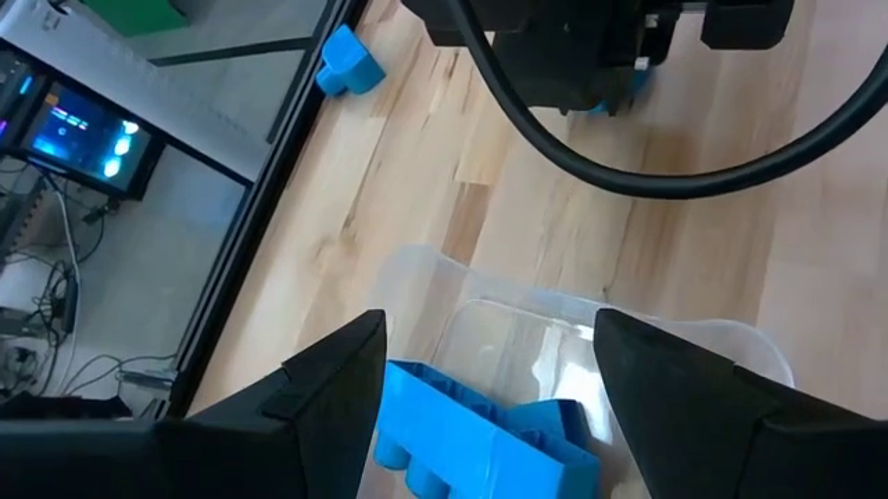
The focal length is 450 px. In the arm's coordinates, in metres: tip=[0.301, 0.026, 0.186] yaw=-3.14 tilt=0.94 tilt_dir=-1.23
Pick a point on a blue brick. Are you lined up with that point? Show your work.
Blue brick: at (472, 437)
Going straight down, the gripper lands at: (600, 428)
Error right in the picture ≈ -0.050 m
Error up in the picture ≈ -0.009 m
Picture right, in the arm's axes = (cos(yaw), sin(yaw)) = (cos(-3.14), sin(-3.14)) = (-1.000, -0.002)
Picture up, in the arm's axes = (-sin(yaw), cos(yaw)) = (0.002, -1.000)
Move = error right × picture right + error up × picture up = -0.050 × (-1.000, -0.002) + (-0.009) × (0.002, -1.000) = (0.050, 0.009) m
Target = tip + move = (0.301, 0.026) + (0.050, 0.009) = (0.351, 0.035) m
Length of the move = √(0.050² + 0.009²) = 0.051 m
Lined up (within 0.02 m)? 0.051 ≥ 0.02, so no
